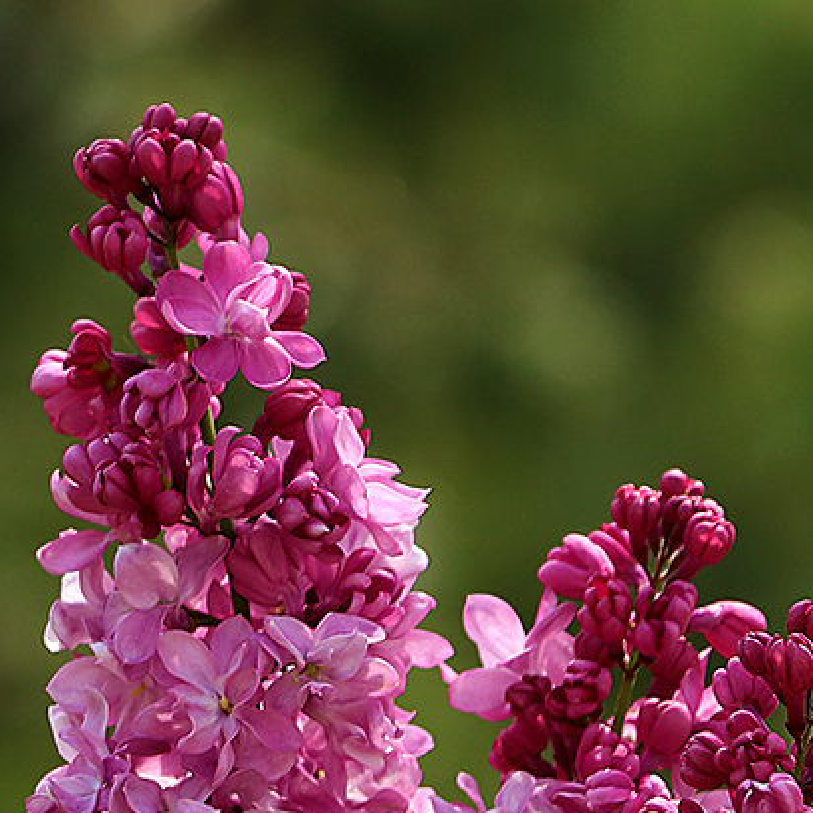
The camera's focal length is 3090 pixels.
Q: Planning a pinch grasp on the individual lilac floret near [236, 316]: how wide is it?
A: 18 millimetres
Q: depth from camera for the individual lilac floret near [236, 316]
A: 342 millimetres
